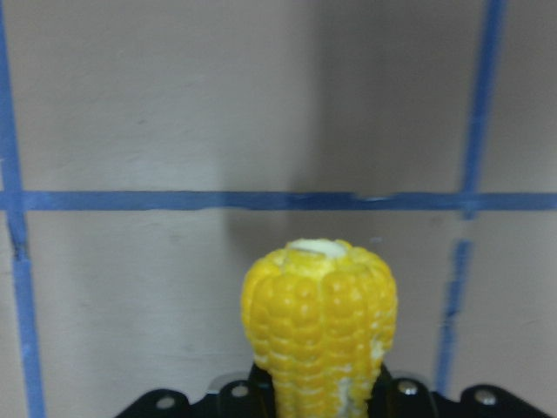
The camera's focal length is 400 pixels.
Of the spot at pixel x=38, y=365 and the spot at pixel x=412, y=387, the shallower in depth is the spot at pixel x=412, y=387.
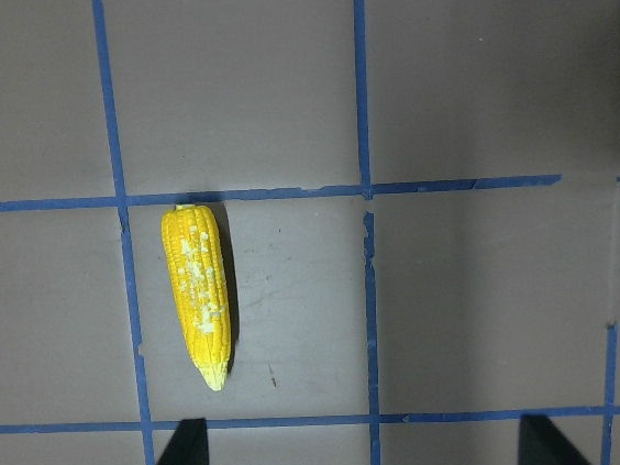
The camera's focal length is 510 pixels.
Of the spot at pixel x=109, y=464 and the spot at pixel x=541, y=428, the shallower in depth is the spot at pixel x=541, y=428.
